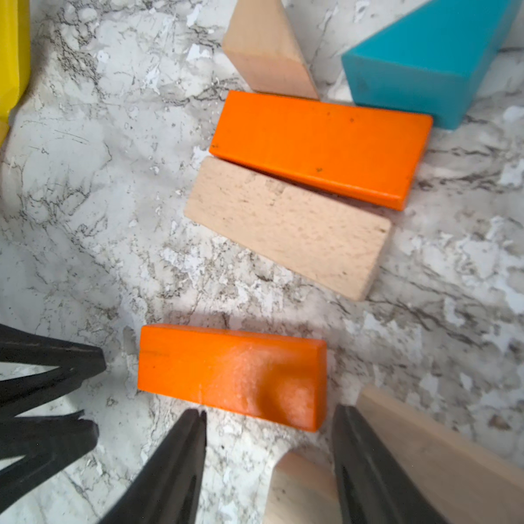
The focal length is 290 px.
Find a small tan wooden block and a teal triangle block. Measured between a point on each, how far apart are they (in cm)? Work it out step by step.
Small tan wooden block: at (322, 237), depth: about 10.6 cm
Teal triangle block: at (418, 68), depth: about 8.6 cm
Offset across the image: about 5.1 cm
Depth offset = 10.6 - 8.6 = 2.0 cm
Straight-line distance = sqrt(offset across the image^2 + depth offset^2) = sqrt(5.1^2 + 2.0^2) = 5.5 cm
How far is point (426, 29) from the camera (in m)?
0.086
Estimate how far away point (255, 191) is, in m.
0.120
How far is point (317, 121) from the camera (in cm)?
11.1
